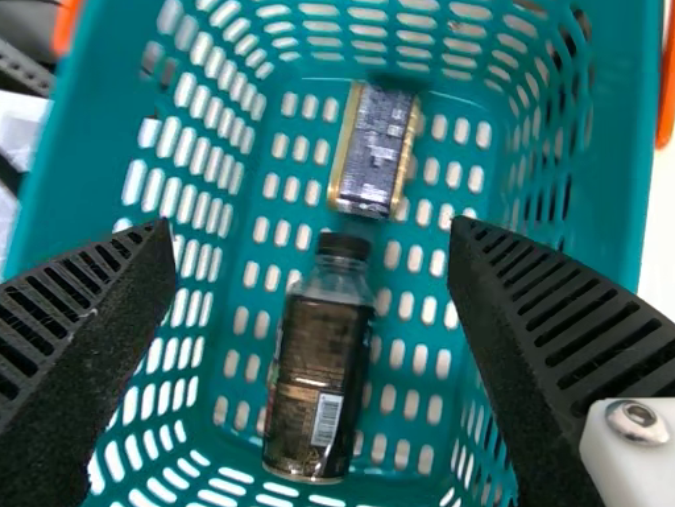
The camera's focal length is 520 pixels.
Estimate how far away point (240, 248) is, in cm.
42.3
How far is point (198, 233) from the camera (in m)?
0.359
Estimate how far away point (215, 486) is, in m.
0.350
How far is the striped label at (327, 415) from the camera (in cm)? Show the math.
Physical size ≈ 3.3 cm
Endpoints: (321, 447), (331, 395)
Size in the image = √((331 − 321)² + (447 − 395)²) = 53 px
Distance from the camera = focal length × physical size ÷ size in the image = 520 × 3.3 ÷ 53 = 32.4 cm
